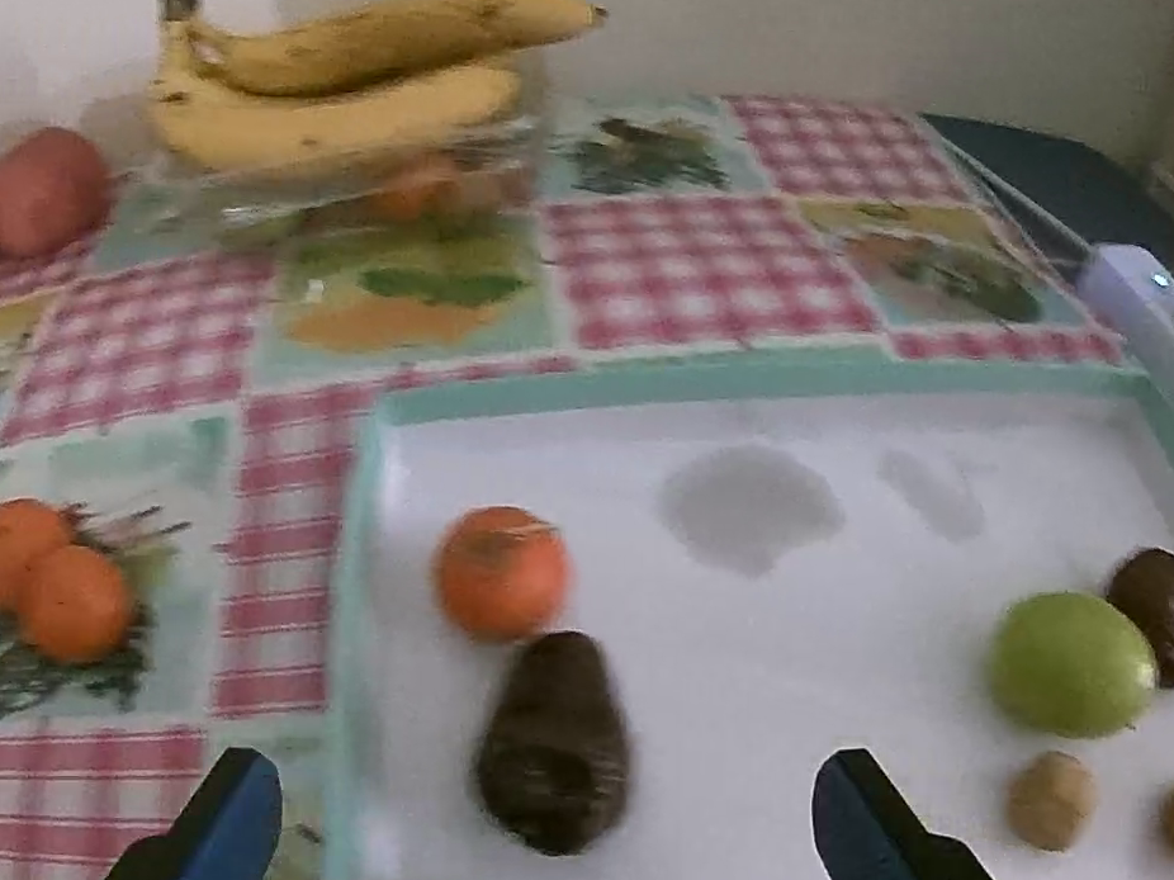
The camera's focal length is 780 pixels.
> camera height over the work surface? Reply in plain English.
It's 19.2 cm up.
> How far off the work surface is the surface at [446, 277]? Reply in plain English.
Its height is 0.0 cm.
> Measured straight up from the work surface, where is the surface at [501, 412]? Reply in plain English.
Its height is 1.8 cm.
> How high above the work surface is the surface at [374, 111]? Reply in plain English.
Its height is 5.6 cm.
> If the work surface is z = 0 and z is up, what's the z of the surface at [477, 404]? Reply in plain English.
Its height is 2.1 cm.
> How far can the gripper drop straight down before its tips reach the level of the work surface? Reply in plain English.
The tips are 6.4 cm up.
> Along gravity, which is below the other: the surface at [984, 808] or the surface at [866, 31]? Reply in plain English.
It's the surface at [984, 808].
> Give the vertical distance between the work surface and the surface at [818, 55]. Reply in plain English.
It's 1.9 cm up.
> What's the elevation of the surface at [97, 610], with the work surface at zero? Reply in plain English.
It's 2.0 cm up.
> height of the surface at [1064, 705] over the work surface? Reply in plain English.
Its height is 2.0 cm.
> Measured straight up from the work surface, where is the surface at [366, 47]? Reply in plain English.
Its height is 7.2 cm.
